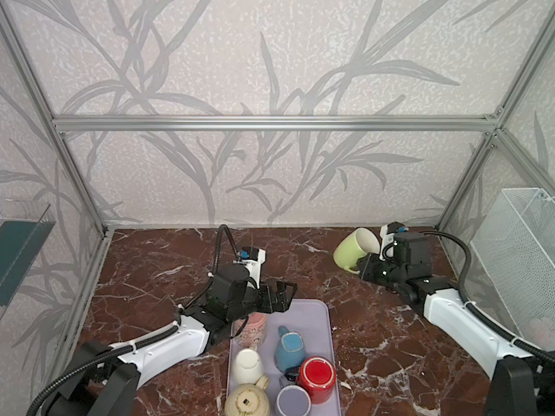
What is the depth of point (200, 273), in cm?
111.9
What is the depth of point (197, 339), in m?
0.61
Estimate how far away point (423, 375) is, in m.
0.91
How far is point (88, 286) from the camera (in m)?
1.12
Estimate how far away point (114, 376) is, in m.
0.45
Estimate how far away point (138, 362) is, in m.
0.49
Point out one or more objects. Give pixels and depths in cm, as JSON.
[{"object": "blue mug", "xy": [290, 351], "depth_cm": 83.6}, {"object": "lavender mug", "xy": [294, 402], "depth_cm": 77.9}, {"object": "red mug", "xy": [317, 375], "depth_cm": 82.5}, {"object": "white mug", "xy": [247, 365], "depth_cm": 81.5}, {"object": "beige stoneware mug", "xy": [247, 405], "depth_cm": 77.1}]
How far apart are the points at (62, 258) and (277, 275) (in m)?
0.64
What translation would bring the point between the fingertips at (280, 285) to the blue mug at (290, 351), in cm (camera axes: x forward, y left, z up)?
-3.0, -2.2, -15.2
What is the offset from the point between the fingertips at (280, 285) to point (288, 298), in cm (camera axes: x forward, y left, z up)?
-6.8, -1.4, -2.4
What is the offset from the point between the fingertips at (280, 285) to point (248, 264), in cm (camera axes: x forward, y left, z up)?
-8.4, 7.5, 5.2
